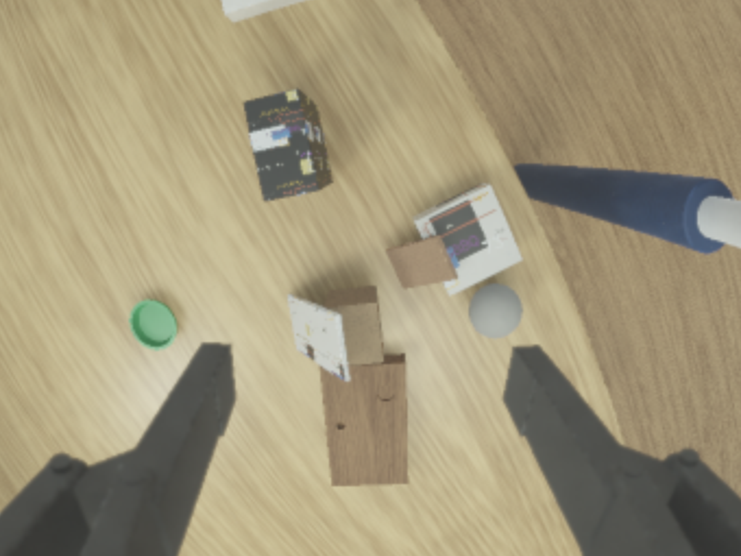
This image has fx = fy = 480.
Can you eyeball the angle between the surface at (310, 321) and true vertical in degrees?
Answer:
34
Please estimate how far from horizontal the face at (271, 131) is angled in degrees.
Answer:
0
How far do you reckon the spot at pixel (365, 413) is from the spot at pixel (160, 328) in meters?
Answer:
0.257
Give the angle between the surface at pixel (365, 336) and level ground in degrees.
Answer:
0
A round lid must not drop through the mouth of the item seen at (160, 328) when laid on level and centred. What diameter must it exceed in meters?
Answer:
0.054
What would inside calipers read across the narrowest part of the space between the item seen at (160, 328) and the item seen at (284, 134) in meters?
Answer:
0.193
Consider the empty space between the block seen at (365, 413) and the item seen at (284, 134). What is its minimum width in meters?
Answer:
0.187
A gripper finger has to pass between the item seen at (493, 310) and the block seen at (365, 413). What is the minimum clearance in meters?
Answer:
0.080
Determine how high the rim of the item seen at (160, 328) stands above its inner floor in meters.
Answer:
0.011
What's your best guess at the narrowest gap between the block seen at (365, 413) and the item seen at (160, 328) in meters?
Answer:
0.168
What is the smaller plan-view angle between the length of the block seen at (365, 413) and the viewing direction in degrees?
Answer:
6
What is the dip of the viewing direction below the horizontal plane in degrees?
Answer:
76
